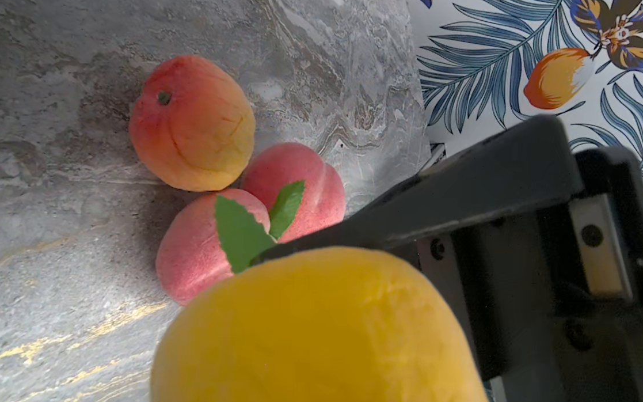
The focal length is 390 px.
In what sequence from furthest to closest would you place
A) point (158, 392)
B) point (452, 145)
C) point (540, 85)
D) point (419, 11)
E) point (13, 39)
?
point (452, 145) > point (419, 11) > point (540, 85) > point (13, 39) > point (158, 392)

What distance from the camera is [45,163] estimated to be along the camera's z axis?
20.0 cm

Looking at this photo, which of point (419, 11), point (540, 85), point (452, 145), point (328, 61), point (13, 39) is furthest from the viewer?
point (452, 145)

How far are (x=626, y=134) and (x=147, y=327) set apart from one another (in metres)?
0.643

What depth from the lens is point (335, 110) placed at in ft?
1.373

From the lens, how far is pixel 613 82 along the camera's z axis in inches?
21.18

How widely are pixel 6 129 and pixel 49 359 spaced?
0.361ft

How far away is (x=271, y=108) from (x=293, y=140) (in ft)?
0.115

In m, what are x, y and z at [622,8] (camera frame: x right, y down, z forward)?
(0.382, -0.226, 0.508)

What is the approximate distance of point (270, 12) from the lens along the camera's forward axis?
34.2 centimetres

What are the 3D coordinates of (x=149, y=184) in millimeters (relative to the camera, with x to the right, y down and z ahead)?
(-109, -9, 246)

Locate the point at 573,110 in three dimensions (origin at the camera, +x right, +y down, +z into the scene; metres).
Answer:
(0.367, -0.122, 0.576)

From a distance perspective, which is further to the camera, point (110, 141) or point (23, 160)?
point (110, 141)

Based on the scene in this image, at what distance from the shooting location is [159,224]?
0.822 feet

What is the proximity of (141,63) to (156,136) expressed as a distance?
0.068m

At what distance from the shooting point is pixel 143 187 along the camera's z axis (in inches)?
9.55

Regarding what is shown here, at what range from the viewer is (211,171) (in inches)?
8.56

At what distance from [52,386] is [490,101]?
0.646 meters

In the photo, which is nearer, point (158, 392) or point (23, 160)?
point (158, 392)

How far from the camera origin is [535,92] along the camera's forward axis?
1.948 feet

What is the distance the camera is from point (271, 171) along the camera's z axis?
25.6cm

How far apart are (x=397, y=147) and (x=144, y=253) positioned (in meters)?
0.385

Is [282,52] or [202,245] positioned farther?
[282,52]
